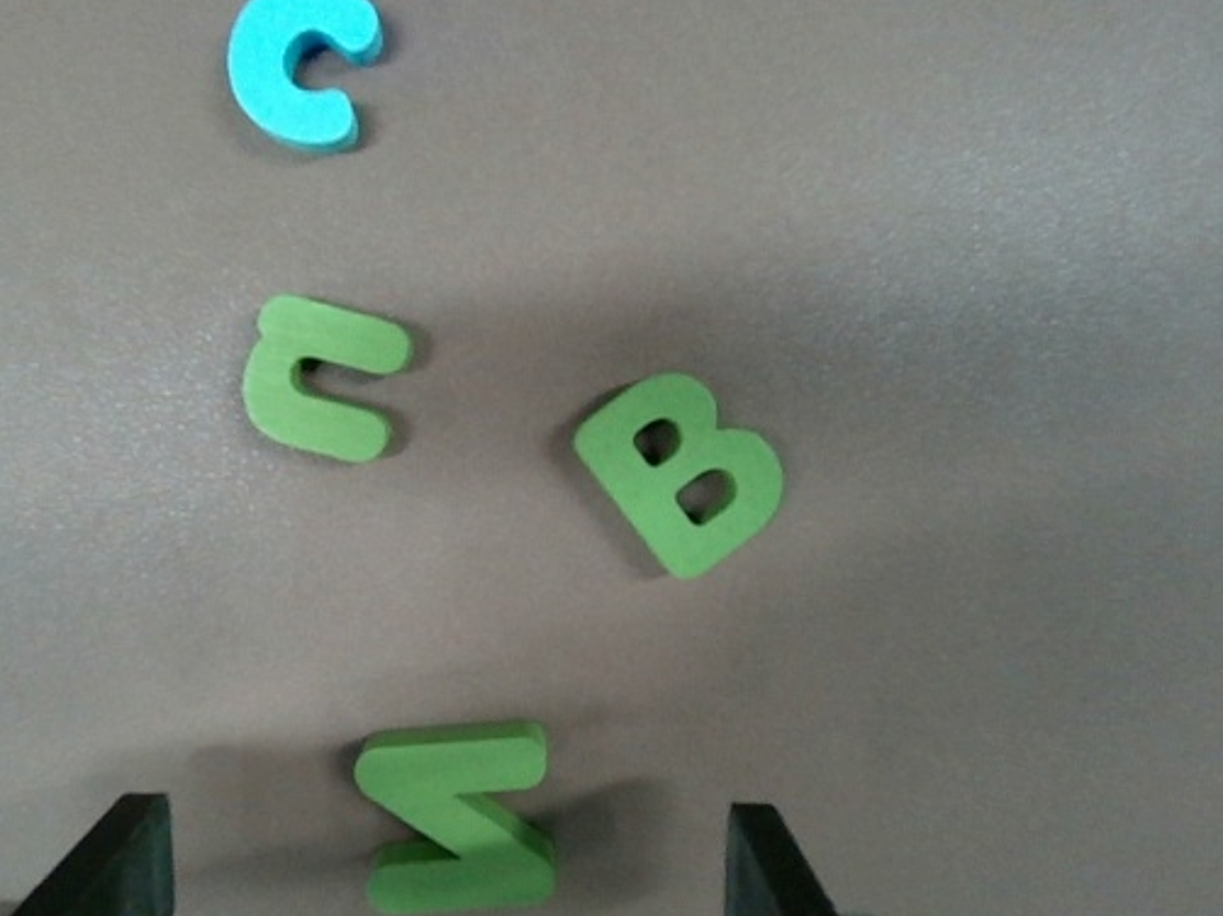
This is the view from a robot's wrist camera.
Sweeping your gaze from the left side of the picture, which of the green n-shaped letter at (483, 858) or the small bright green foam letter at (673, 405) would you notice earlier?
=> the green n-shaped letter
From the viewpoint of someone standing in front of the camera but facing away from the lens, on which side, right or left, does the green n-shaped letter at (483, 858) sit relative to the small turquoise C-shaped letter at (298, 15)?
=> right
If this photo were rotated a quarter turn clockwise, which part would the small turquoise C-shaped letter at (298, 15) end up in, bottom or top?
=> top
